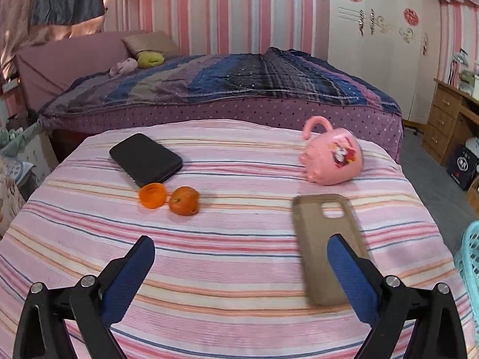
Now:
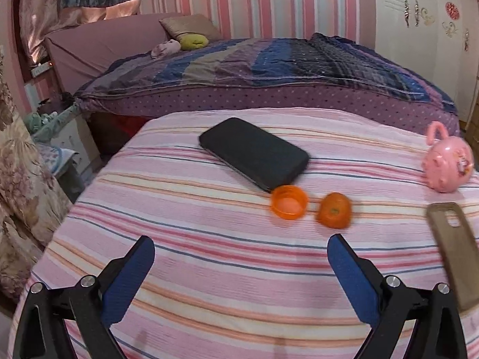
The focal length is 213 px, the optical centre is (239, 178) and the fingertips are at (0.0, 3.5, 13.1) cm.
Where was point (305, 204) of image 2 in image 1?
[165, 197]
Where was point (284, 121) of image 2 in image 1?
[177, 133]
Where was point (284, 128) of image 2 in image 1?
[175, 139]
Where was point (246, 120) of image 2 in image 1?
[146, 135]
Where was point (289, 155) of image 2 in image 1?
[165, 160]
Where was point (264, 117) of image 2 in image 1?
[162, 131]
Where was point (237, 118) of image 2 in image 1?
[141, 133]
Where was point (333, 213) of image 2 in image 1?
[175, 203]
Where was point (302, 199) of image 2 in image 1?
[163, 193]
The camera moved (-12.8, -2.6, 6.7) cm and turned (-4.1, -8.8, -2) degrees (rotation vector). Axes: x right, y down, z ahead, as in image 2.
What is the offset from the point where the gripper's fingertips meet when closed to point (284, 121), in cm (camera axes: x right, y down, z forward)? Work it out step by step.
Same point in image 1: (177, 133)
Lens distortion: too large to triangulate
Estimated depth ~ 33.4 cm
Right of the camera ~ 7.4 cm
Down from the camera ~ -9.3 cm
From the fingertips = (right, down, depth) - fingertips = (7.4, -9.3, 33.4) - (0.0, 3.5, 13.1) = (7.4, -12.8, 20.3) cm
Between the fingers? no
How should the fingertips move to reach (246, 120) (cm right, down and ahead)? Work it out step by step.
Same point in image 1: (146, 135)
Lens distortion: too large to triangulate
Estimated depth ~ 35.0 cm
Right of the camera ~ 1.1 cm
Down from the camera ~ -9.8 cm
From the fingertips = (right, down, depth) - fingertips = (1.1, -9.8, 35.0) - (0.0, 3.5, 13.1) = (1.1, -13.3, 21.9) cm
Between the fingers? no
